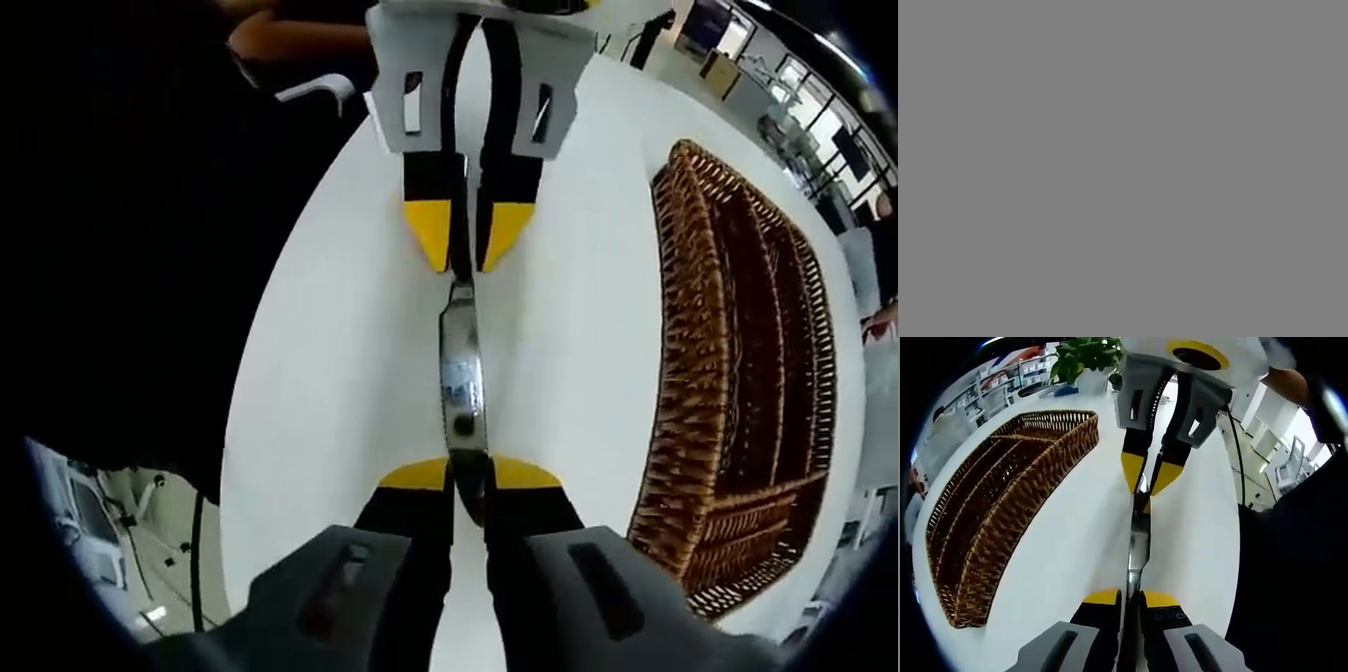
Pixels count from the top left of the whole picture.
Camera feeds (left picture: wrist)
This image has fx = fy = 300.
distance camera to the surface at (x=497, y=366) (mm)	145
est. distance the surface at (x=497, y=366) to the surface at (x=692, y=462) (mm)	115
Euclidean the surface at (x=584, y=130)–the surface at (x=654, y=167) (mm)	77
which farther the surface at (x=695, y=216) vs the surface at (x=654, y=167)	surface at (x=654, y=167)
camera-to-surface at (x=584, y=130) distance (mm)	212
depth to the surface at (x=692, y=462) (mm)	102
